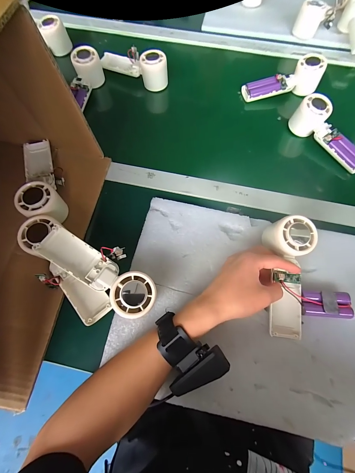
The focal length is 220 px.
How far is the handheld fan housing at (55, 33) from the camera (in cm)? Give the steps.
Edge pixels: (45, 15), (66, 55)
Physical size ≈ 10.7 cm
Size in the image = √((66 - 45)² + (55 - 15)²) = 45 px
Distance from the camera = focal length · physical size / size in the image = 220 · 10.7 / 45 = 52.3 cm
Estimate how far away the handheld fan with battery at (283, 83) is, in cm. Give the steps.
Edge pixels: (244, 100), (326, 60)
Physical size ≈ 20.0 cm
Size in the image = √((326 - 244)² + (100 - 60)²) = 91 px
Distance from the camera = focal length · physical size / size in the image = 220 · 20.0 / 91 = 48.4 cm
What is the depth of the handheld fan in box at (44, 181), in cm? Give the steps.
Edge pixels: (38, 141), (62, 223)
Physical size ≈ 14.2 cm
Size in the image = √((62 - 38)² + (223 - 141)²) = 85 px
Distance from the camera = focal length · physical size / size in the image = 220 · 14.2 / 85 = 36.8 cm
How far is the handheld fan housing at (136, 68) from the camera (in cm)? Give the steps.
Edge pixels: (104, 52), (168, 83)
Physical size ≈ 15.7 cm
Size in the image = √((168 - 104)² + (83 - 52)²) = 71 px
Distance from the camera = focal length · physical size / size in the image = 220 · 15.7 / 71 = 48.6 cm
